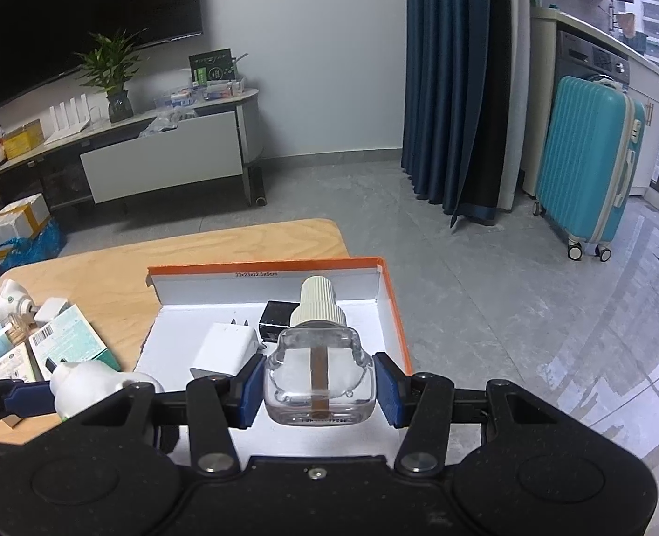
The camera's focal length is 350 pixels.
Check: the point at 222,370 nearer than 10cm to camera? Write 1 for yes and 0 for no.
0
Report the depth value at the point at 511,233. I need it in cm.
108.7cm
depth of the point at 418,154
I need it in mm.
1241mm
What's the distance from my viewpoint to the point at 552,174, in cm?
102.5cm
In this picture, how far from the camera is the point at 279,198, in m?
1.326m
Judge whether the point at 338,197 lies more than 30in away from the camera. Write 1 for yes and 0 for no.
1
